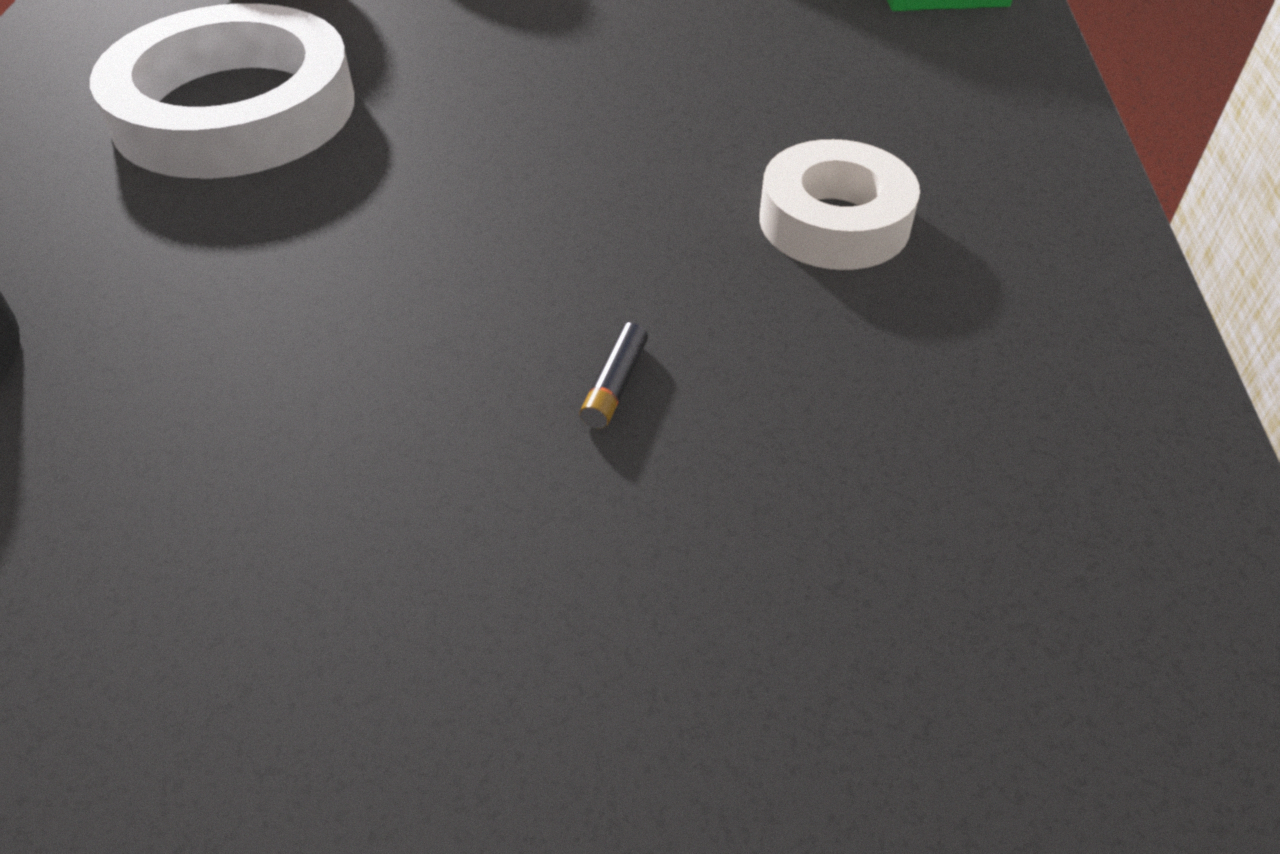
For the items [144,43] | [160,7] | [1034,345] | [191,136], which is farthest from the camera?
[160,7]

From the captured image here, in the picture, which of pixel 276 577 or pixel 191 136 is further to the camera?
pixel 191 136

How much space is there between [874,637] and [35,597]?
9.75 inches

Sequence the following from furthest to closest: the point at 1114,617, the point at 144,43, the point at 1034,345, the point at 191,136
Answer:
the point at 144,43
the point at 191,136
the point at 1034,345
the point at 1114,617

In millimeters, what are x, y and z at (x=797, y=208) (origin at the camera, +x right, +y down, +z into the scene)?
(61, -85, 408)

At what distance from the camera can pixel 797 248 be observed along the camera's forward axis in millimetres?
413

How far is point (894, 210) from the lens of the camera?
40.8 cm

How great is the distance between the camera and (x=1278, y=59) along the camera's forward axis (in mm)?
816

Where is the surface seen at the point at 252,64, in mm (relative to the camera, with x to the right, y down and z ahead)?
(-190, -178, 513)

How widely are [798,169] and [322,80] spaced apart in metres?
0.213

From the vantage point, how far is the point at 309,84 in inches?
18.04

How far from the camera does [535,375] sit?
0.373 meters

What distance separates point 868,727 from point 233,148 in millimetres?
347

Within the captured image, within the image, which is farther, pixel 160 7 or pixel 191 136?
pixel 160 7

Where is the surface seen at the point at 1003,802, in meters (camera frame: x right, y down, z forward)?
(0.094, 0.097, 0.271)

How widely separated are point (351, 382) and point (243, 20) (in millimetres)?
234

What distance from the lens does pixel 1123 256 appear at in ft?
1.376

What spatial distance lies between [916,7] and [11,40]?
0.466 metres

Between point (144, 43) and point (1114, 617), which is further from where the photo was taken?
point (144, 43)

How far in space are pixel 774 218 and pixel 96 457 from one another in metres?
0.260

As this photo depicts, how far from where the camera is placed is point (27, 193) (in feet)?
1.458

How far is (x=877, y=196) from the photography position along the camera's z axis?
426 mm

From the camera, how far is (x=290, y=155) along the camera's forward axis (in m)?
0.459
